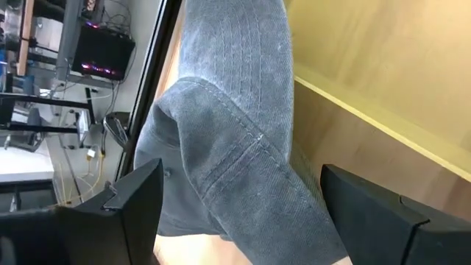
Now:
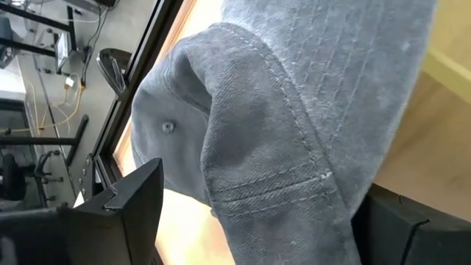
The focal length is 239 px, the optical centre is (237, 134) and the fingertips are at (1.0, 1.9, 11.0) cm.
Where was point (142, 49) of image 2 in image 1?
[137, 107]
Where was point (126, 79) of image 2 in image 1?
[127, 134]
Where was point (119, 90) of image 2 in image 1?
[123, 142]
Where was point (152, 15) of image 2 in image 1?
[141, 81]
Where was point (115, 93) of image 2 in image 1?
[120, 146]
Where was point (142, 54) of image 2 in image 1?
[137, 111]
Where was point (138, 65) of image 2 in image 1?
[136, 120]
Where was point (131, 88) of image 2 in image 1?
[132, 140]
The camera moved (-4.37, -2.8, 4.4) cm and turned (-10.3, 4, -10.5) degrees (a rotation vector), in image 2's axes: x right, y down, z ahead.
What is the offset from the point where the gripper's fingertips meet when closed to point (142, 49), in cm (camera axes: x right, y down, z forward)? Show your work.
Match in image 1: (137, 107)
Lens distortion: small
Corrected for the turn = (137, 107) rotated by (10.3, -4, 10.5) degrees = (123, 39)
Disparity in x = 123 − 142 = -19 px
Pixels from centre = 123 − 237 = -114 px
Depth = (focal length × move right − pixels from centre × move ahead) ÷ disparity = (239 × (-4.37) − (-114) × 4.4) ÷ (-19) = (-1044.43 − (-501.6)) ÷ (-19) = -542.83 ÷ (-19) = 28.6 cm
Right of the camera = (x − centre x) × depth ÷ focal length = (142 − 237) × 28.6 ÷ 239 = -11.4 cm
Down from the camera = (y − centre y) × depth ÷ focal length = (49 − 134) × 28.6 ÷ 239 = -10.2 cm
Offset = (right, down, depth) − fingertips = (-11.4, -10.2, 28.6) − (1.0, 1.9, 11.0) = (-12.4, -12.1, 17.6) cm
Between the fingers? no
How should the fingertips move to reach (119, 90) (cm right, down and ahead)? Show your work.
Match in image 1: (123, 142)
Lens distortion: small
Corrected for the turn = (123, 142) rotated by (10.3, -4, 10.5) degrees = (104, 75)
Disparity in x = 104 − 119 = -15 px
Pixels from centre = 104 − 237 = -133 px
Depth = (focal length × move right − pixels from centre × move ahead) ÷ disparity = (239 × (-4.37) − (-133) × 4.4) ÷ (-15) = (-1044.43 − (-585.2)) ÷ (-15) = -459.23 ÷ (-15) = 30.6 cm
Right of the camera = (x − centre x) × depth ÷ focal length = (119 − 237) × 30.6 ÷ 239 = -15.1 cm
Down from the camera = (y − centre y) × depth ÷ focal length = (90 − 134) × 30.6 ÷ 239 = -5.6 cm
Offset = (right, down, depth) − fingertips = (-15.1, -5.6, 30.6) − (1.0, 1.9, 11.0) = (-16.1, -7.5, 19.6) cm
Between the fingers? no
